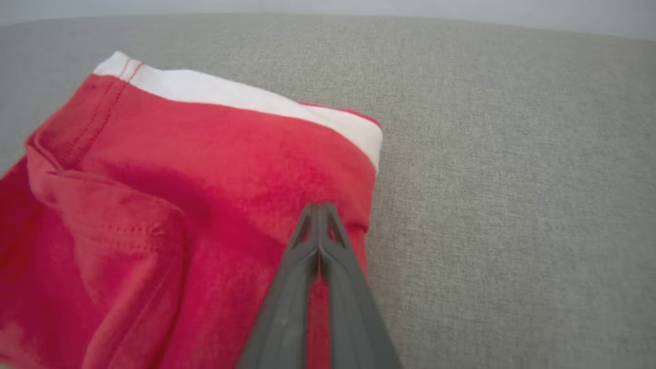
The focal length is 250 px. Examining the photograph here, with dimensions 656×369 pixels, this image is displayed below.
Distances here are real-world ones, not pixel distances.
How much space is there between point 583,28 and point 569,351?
1.438ft

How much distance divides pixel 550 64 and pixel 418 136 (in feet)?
0.441

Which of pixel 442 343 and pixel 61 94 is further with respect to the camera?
pixel 61 94

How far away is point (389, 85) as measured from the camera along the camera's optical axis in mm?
184

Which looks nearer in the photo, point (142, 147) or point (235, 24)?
point (142, 147)

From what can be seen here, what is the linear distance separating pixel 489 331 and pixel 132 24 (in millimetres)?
425

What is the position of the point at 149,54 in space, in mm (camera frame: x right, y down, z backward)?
(-170, -139, -228)

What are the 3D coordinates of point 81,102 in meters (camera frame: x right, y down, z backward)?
(-0.132, -0.053, -0.126)

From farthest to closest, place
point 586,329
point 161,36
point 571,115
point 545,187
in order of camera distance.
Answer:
point 161,36 > point 571,115 > point 545,187 > point 586,329

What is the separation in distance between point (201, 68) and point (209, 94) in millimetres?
99

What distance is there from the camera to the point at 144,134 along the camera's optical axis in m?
0.130

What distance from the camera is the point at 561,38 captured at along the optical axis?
207mm

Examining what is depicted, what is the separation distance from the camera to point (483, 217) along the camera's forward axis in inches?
5.24

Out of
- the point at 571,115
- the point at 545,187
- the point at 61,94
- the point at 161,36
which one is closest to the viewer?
the point at 545,187

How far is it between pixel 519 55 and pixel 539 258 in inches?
6.67

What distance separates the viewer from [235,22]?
0.253 metres

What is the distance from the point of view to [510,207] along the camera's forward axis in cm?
13.4

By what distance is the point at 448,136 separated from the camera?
15.8 centimetres

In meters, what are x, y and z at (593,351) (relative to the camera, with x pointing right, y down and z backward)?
(0.118, 0.066, -0.104)

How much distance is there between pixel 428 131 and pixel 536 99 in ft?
0.277

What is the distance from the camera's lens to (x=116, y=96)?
5.21 inches

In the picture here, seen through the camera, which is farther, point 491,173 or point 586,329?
point 491,173

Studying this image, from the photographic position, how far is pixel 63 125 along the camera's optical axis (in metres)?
0.122
